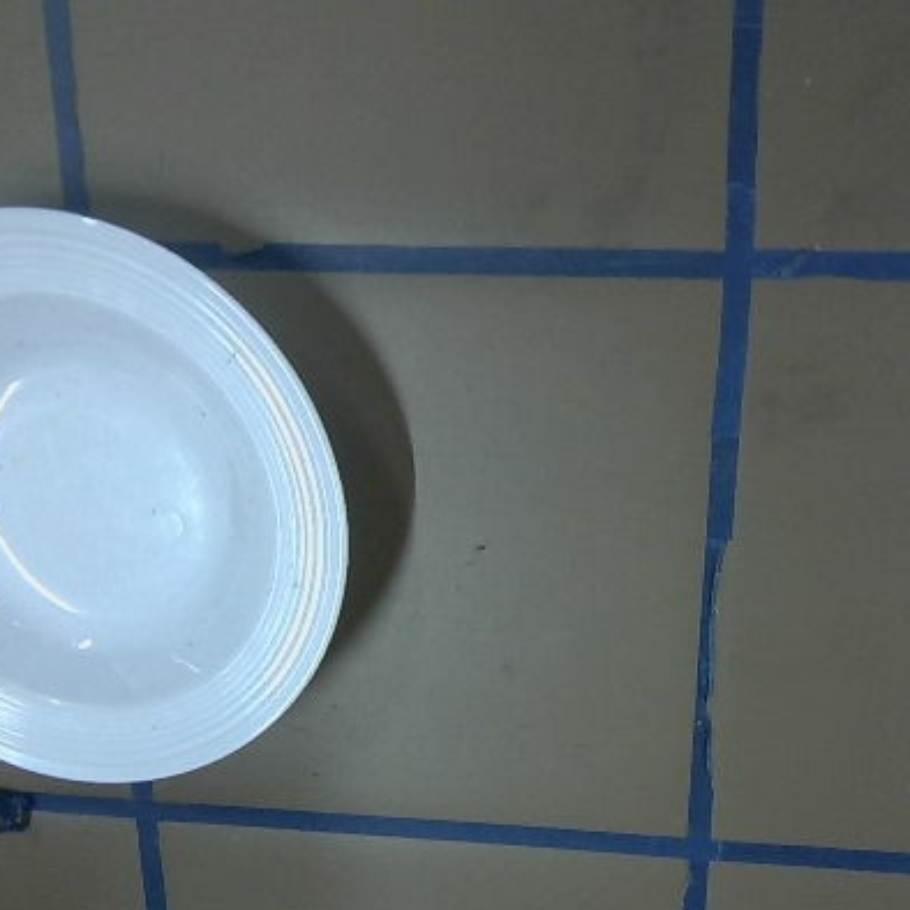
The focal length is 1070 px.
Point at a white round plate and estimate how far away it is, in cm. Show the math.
Position in the image: (84, 530)
Endpoints: (83, 218), (83, 779)
Size in the image = 779 - 218 = 561 px
Actual size: about 22.3 cm
Depth = focal length * actual size / size in the image = 1070 * 22.3 / 561 = 42.5 cm
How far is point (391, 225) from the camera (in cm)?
39.2
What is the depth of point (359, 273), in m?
0.399
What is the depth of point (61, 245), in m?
0.374
